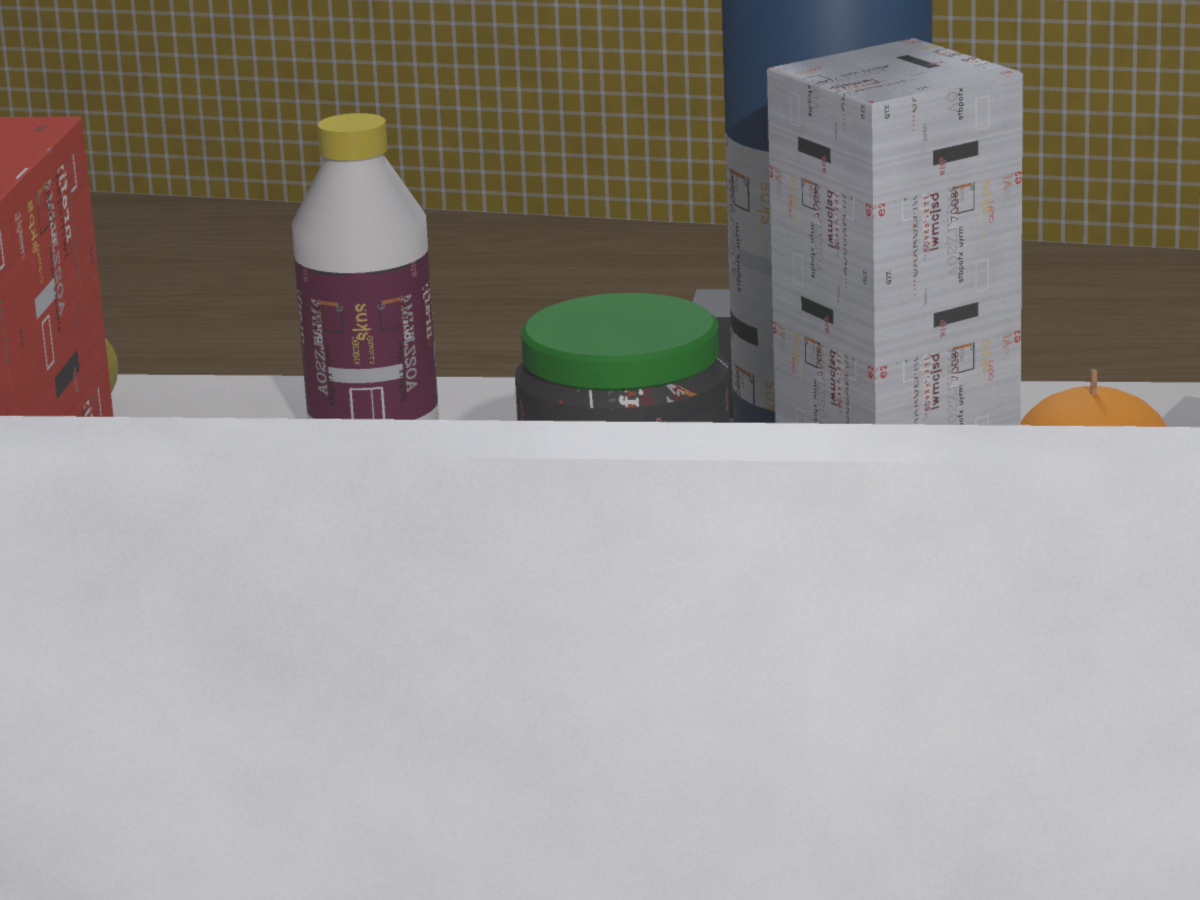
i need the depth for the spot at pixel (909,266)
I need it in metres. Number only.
1.21
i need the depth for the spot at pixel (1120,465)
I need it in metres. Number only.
0.60
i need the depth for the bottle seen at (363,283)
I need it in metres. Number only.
1.40
